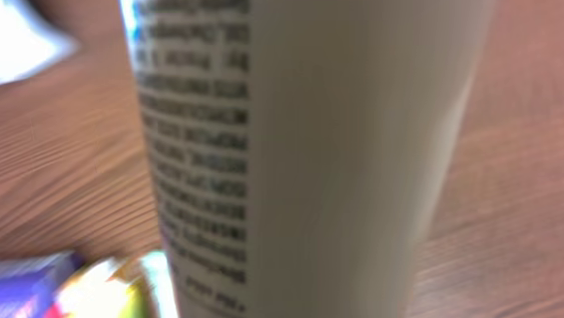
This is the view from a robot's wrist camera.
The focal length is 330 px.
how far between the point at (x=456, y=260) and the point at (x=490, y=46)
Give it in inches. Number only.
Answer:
7.5
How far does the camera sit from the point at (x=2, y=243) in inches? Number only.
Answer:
14.0
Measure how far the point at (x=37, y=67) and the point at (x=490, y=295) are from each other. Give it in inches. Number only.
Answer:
19.2
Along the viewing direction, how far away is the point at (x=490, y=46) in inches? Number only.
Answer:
10.7
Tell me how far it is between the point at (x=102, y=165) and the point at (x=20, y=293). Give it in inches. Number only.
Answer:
5.3
